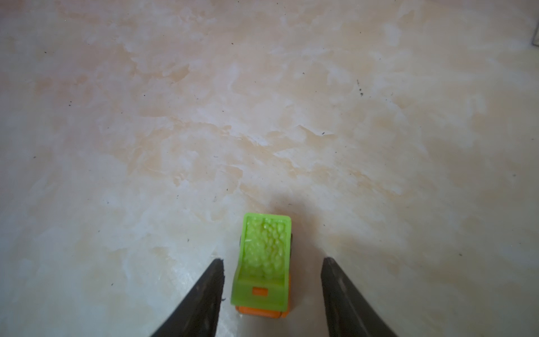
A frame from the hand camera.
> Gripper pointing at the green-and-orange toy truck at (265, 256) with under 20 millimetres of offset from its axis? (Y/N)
Y.
